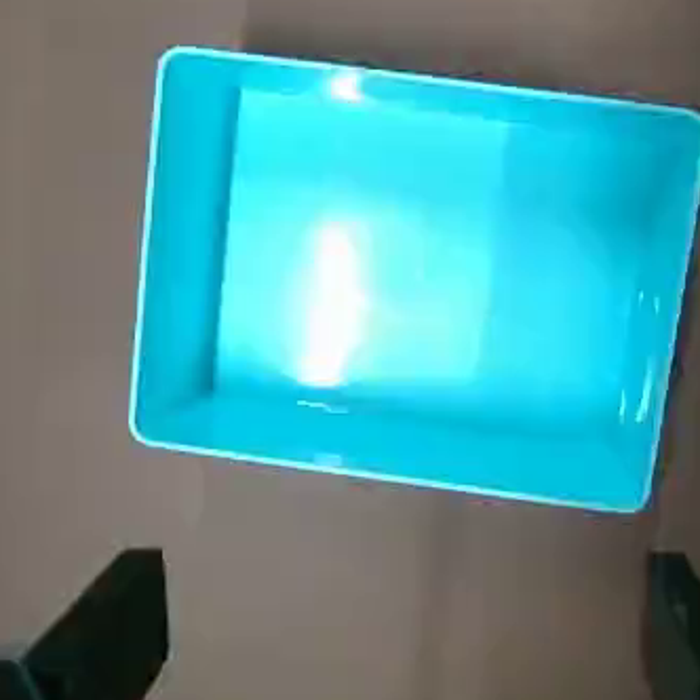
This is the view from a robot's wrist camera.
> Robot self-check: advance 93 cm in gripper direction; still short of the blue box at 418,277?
No
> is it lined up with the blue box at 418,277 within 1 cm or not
No
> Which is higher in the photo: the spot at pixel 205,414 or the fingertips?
The spot at pixel 205,414
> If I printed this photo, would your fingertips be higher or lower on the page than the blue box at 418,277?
Lower
